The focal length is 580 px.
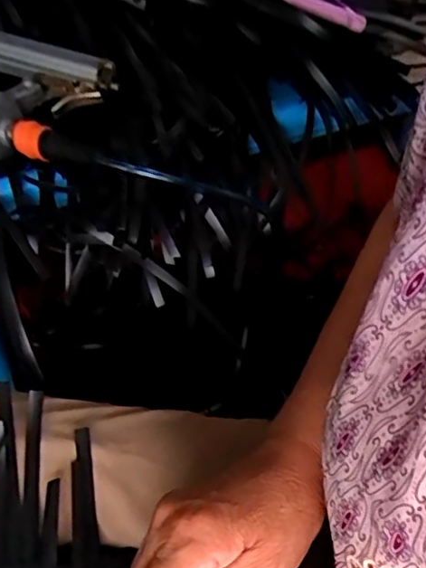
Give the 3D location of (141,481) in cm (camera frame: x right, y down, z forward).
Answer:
(-4.6, 12.5, 34.8)

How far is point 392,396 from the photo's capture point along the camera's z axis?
223 millimetres

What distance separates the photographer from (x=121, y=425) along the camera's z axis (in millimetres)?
379

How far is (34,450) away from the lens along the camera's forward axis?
1.143 feet

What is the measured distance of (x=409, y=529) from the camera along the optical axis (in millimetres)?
188

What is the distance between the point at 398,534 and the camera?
0.635 feet

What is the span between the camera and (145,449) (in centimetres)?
36.9

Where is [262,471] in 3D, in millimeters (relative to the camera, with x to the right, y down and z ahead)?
(25, 96, 280)

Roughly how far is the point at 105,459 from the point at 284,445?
12.1 cm

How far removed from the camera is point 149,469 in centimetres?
35.6

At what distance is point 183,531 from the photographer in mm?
243

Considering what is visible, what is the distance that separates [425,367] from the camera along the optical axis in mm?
212

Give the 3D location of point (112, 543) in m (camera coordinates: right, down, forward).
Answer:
(-0.064, 0.162, 0.340)
